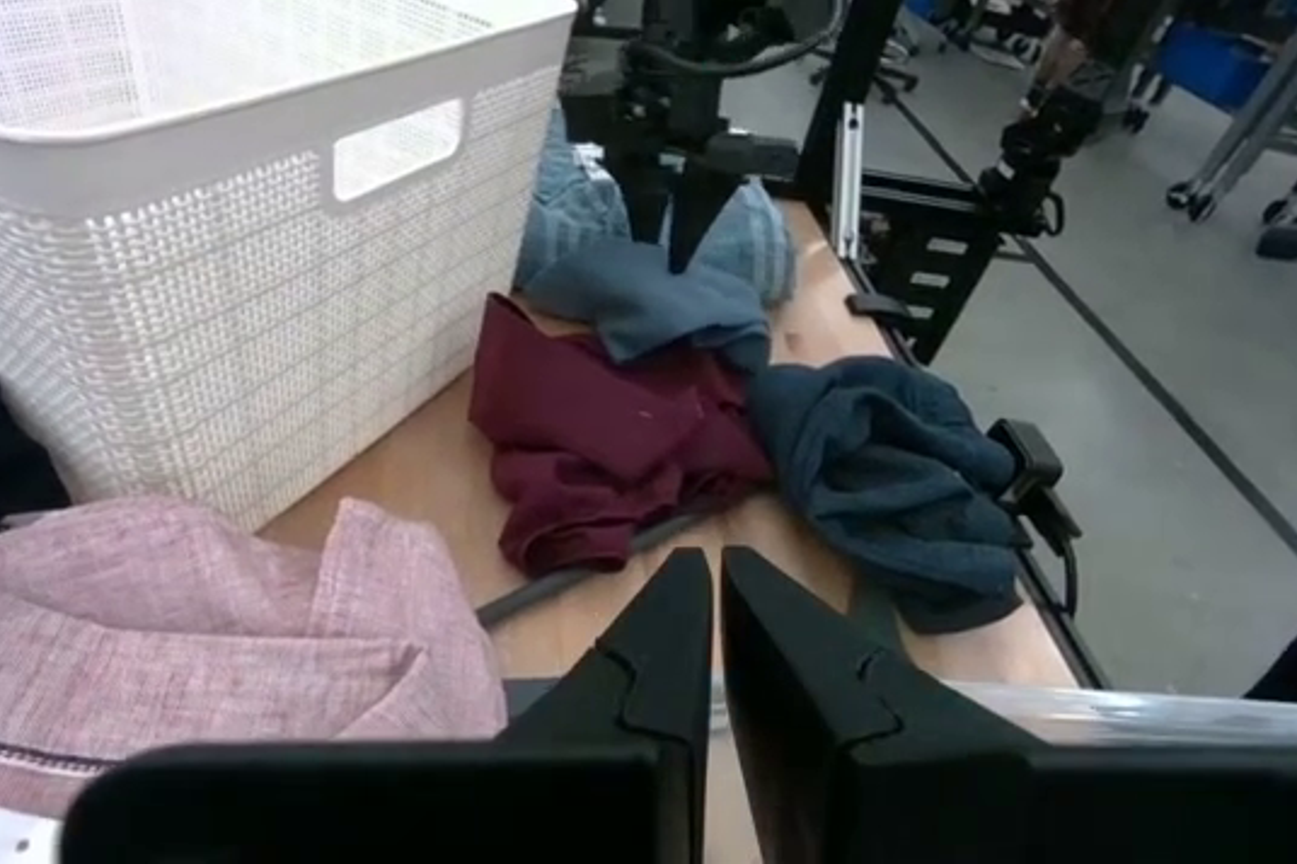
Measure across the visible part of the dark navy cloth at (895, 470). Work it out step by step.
Physical span ≈ 17.6 cm
Edge pixels: (790, 365), (1014, 590)
Span in pixels = √((1014 - 790)² + (590 - 365)²) = 317 px
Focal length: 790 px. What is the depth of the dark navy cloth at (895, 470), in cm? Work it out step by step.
Distance from the camera = focal length × physical span / span in pixels = 790 × 17.6 / 317 = 43.9 cm
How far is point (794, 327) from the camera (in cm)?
63.7
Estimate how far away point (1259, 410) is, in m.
2.661
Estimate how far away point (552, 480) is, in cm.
40.0
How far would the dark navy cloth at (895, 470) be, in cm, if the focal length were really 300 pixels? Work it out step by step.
Distance from the camera = focal length × physical span / span in pixels = 300 × 17.6 / 317 = 16.7 cm
